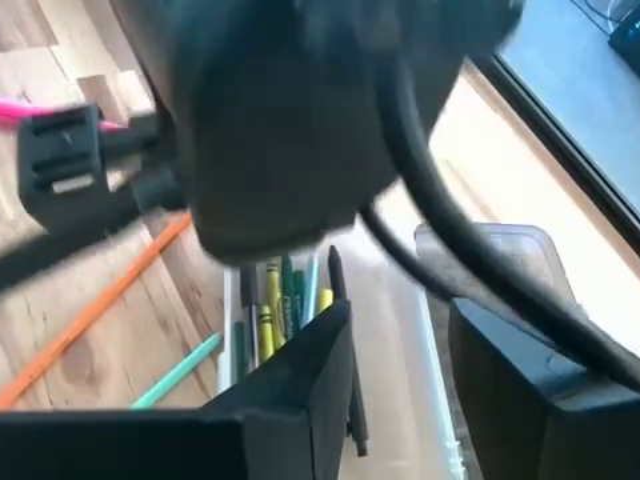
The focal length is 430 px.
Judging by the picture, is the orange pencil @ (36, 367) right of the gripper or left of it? Left
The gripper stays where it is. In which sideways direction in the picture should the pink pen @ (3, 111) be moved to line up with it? Right
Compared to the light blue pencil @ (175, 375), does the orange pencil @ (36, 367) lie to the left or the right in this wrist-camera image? Left
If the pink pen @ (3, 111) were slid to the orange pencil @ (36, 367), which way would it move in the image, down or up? Down
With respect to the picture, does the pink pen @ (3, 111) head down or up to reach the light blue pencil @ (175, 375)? Down
